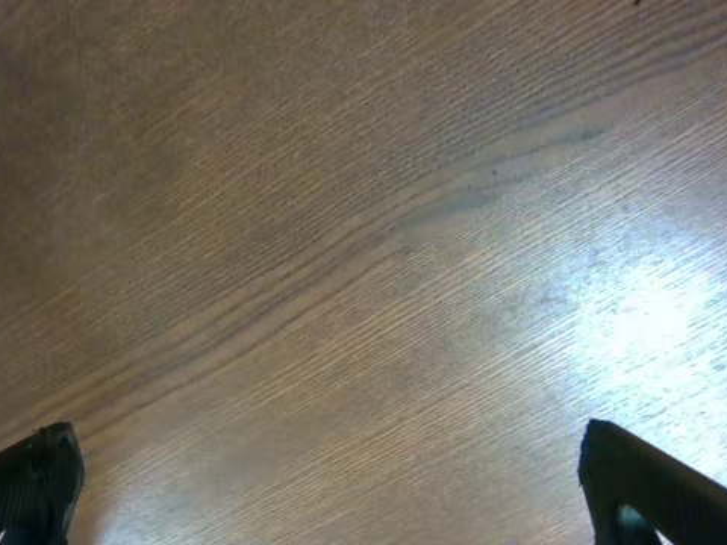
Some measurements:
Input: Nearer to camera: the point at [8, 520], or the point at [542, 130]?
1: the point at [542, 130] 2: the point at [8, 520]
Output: 2
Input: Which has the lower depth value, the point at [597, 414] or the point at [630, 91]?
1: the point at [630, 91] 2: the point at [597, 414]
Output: 1
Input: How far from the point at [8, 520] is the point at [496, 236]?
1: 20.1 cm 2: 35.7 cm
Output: 1
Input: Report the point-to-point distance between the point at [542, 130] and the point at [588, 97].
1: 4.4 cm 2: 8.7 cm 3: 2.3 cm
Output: 3
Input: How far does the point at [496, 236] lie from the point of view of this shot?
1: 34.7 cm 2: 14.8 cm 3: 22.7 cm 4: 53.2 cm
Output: 3
